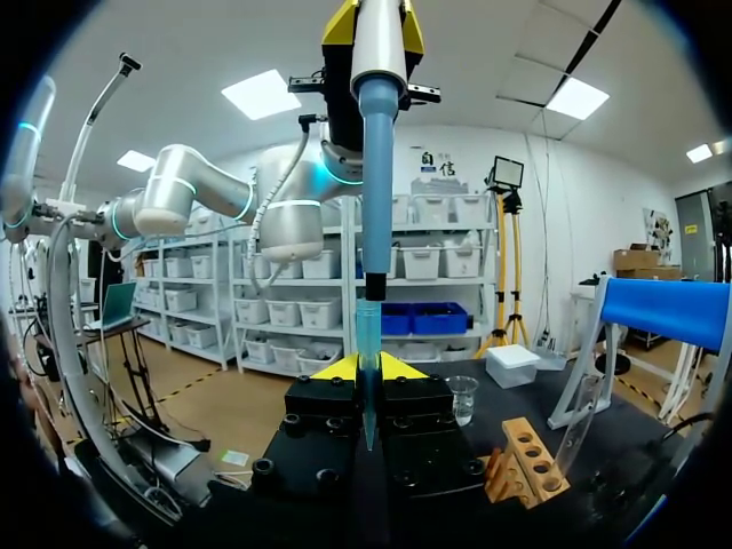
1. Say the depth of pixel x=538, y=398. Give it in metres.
Approx. 0.37 m
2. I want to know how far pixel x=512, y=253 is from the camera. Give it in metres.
Approx. 2.15 m
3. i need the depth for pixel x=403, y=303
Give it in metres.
Approx. 2.34 m
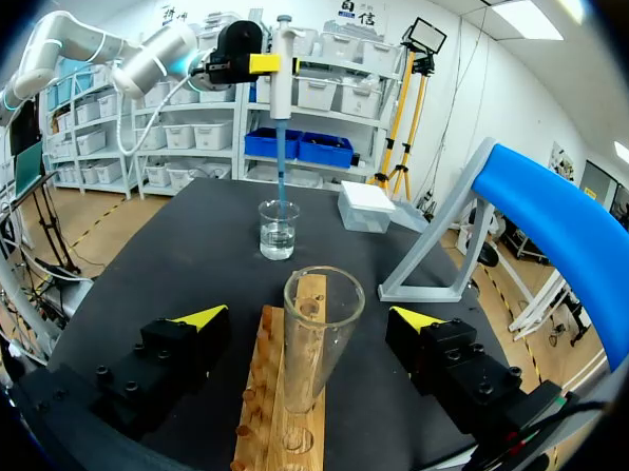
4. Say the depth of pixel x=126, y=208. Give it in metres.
Approx. 1.68 m
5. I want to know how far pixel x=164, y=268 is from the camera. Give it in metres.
Approx. 0.30 m
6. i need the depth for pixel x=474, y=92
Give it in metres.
Approx. 1.65 m
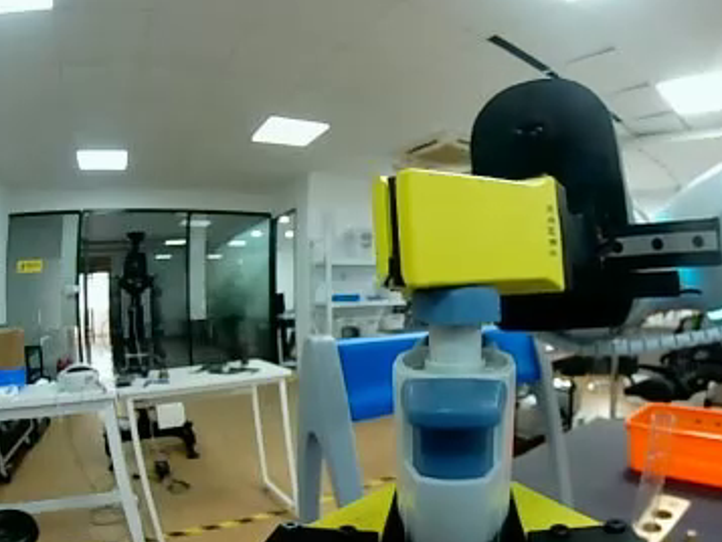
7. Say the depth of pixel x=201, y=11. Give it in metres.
Approx. 2.04 m
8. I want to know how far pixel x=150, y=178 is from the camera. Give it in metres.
Approx. 5.10 m
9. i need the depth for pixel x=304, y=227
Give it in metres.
Approx. 5.31 m
